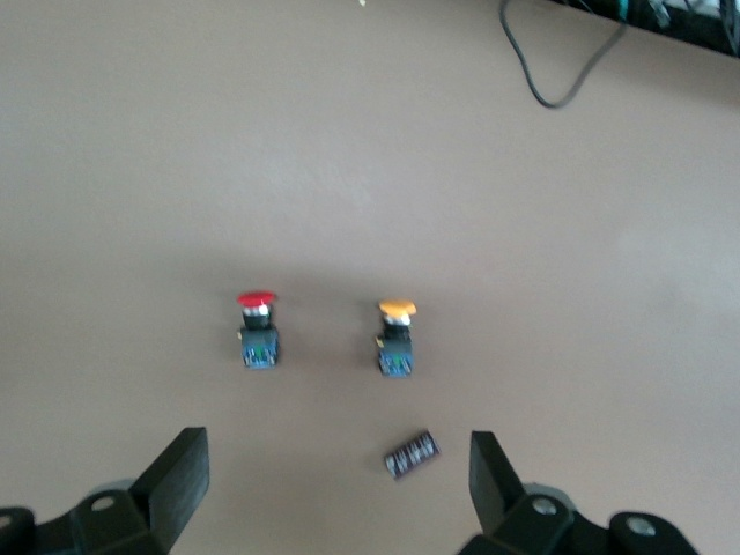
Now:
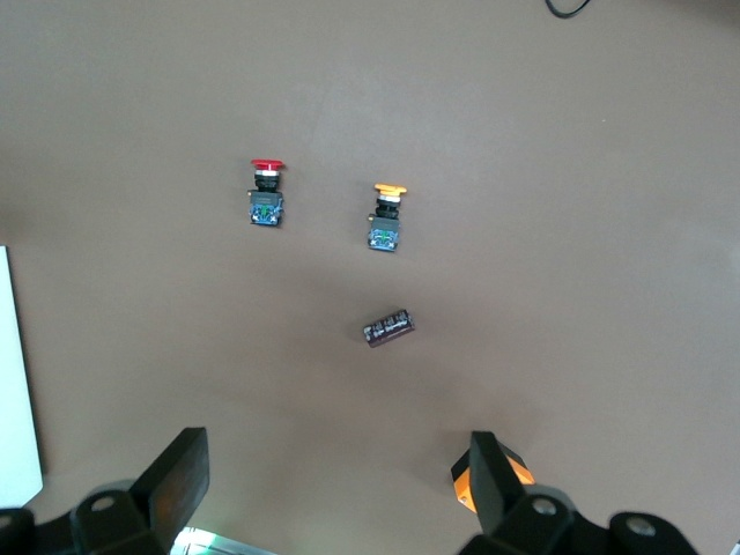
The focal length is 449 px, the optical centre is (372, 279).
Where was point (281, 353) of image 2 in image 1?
[294, 501]
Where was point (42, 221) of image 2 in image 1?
out of view
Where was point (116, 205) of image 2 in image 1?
[78, 364]
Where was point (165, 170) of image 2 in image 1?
[135, 317]
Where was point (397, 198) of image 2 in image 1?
[406, 320]
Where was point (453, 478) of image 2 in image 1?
out of view
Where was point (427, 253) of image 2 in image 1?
[443, 367]
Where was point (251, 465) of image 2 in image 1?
out of view
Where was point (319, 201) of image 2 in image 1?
[318, 329]
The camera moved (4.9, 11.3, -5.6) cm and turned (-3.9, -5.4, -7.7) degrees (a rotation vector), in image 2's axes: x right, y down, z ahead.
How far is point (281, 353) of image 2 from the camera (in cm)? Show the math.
Same point in image 1: (294, 501)
Lens distortion: small
Corrected for the turn = (294, 501) rotated by (3.9, 5.4, 7.7) degrees = (313, 452)
Shift in y = 452 − 353 = 99 px
Pixels from centre = 452 − 279 = 173 px
Depth = (focal length × move down − pixels from centre × move ahead) ÷ shift = (449 × 11.3 − 173 × (-5.6)) ÷ 99 = (5073.7 − (-968.8)) ÷ 99 = 6042.5 ÷ 99 = 61.0 cm
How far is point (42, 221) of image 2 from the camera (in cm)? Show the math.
Same point in image 1: out of view, so can't triangulate
Estimated depth ≈ 57.7 cm
